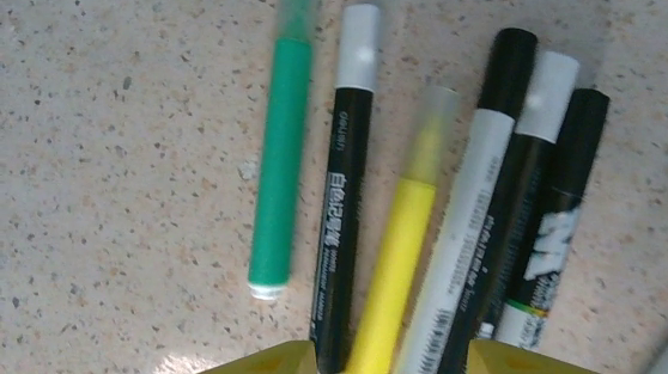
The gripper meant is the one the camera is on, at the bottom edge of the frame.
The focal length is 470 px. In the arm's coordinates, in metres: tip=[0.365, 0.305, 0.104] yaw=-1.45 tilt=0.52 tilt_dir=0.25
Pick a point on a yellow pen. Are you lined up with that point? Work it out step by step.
Yellow pen: at (389, 281)
Spot straight below the gripper: (407, 295)
Error right in the image ≈ -0.006 m
Error up in the image ≈ 0.005 m
Image right, in the arm's axes = (cos(yaw), sin(yaw)) = (cos(-1.45), sin(-1.45)) = (0.121, -0.993)
Image up, in the arm's axes = (-sin(yaw), cos(yaw)) = (0.993, 0.121)
Move = error right × image right + error up × image up = -0.006 × (0.121, -0.993) + 0.005 × (0.993, 0.121) = (0.004, 0.007) m
Goal = tip + move = (0.365, 0.305) + (0.004, 0.007) = (0.369, 0.312) m
Length of the move = √(0.004² + 0.007²) = 0.008 m
Lined up (within 0.02 m)? 0.008 < 0.02, so yes
